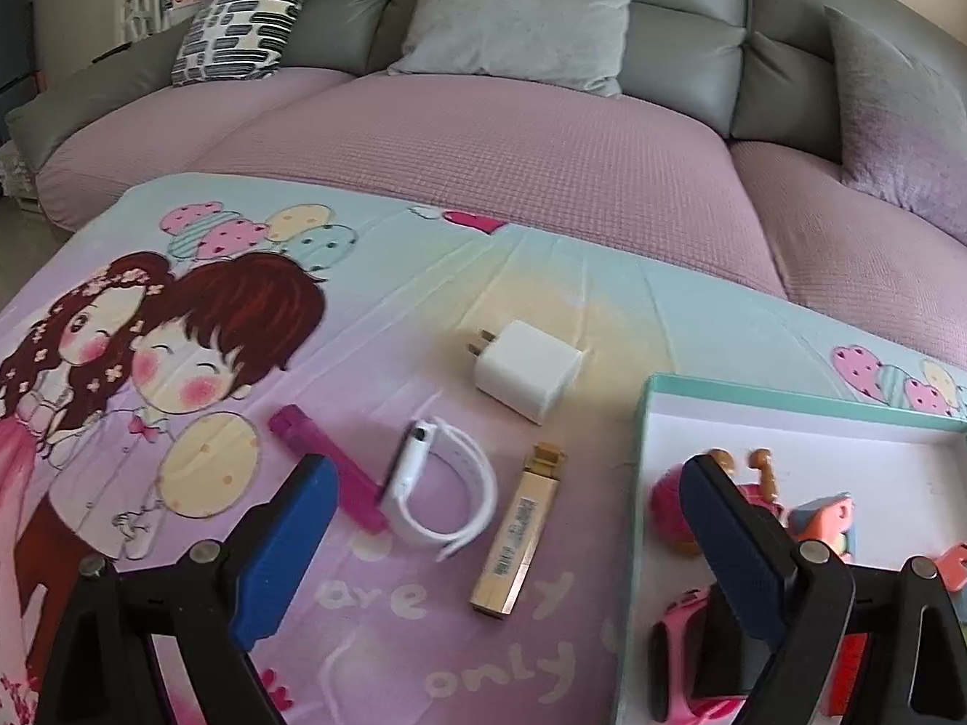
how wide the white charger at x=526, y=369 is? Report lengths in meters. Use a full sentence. The white charger at x=526, y=369 has a width of 0.05 m.
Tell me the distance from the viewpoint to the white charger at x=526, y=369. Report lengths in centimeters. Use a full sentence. The white charger at x=526, y=369 has a depth from the camera of 22 cm.
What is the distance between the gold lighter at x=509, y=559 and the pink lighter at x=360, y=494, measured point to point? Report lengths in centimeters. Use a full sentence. The segment joining the gold lighter at x=509, y=559 and the pink lighter at x=360, y=494 has a length of 7 cm.
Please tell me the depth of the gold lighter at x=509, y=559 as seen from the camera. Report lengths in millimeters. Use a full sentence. Measured from the camera, the gold lighter at x=509, y=559 is 162 mm away.
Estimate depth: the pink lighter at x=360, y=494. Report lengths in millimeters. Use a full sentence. Along the camera's viewing axis, the pink lighter at x=360, y=494 is 187 mm out.
